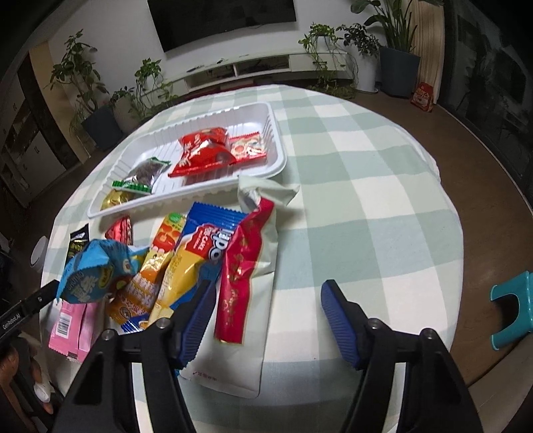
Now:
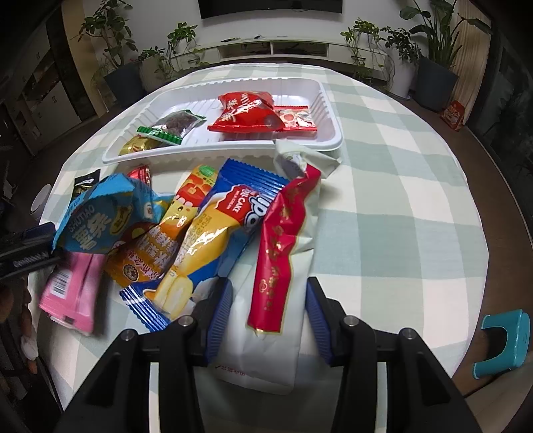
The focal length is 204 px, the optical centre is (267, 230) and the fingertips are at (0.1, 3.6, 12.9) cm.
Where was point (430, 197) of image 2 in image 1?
[386, 194]
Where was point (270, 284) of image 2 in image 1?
[230, 304]
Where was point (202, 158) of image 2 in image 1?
[170, 202]
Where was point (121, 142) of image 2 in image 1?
[101, 197]
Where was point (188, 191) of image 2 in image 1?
[160, 239]
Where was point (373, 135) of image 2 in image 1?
[325, 144]
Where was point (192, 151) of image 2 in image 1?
[159, 199]
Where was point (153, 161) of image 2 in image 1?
[131, 210]
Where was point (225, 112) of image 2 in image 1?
[183, 157]
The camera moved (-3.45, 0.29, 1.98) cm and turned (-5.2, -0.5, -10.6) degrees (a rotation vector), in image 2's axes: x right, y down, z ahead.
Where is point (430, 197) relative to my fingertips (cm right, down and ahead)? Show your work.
Same point in image 1: (386, 194)
Lens distortion: too large to triangulate
Estimated depth ~ 15.3 cm
Right of the camera ~ 16.2 cm
Down from the camera ~ -3.3 cm
From the fingertips = (right, down, depth) - fingertips = (16.2, -3.3, 15.3) - (0.1, 3.6, 12.9) = (16.1, -6.9, 2.4) cm
Would closing now pinch that exact spot? no
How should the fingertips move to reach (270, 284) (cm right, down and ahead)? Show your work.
Same point in image 1: (230, 304)
Lens distortion: too large to triangulate
Estimated depth ~ 9.8 cm
Right of the camera = (x - centre x) * depth / focal length = (270 - 267) * 9.8 / 204 = 0.1 cm
Down from the camera = (y - centre y) * depth / focal length = (284 - 230) * 9.8 / 204 = 2.6 cm
From the fingertips = (right, down, depth) - fingertips = (0.1, 2.6, 9.8) - (0.1, 3.6, 12.9) = (0.0, -1.0, -3.1) cm
Would closing now pinch that exact spot? maybe
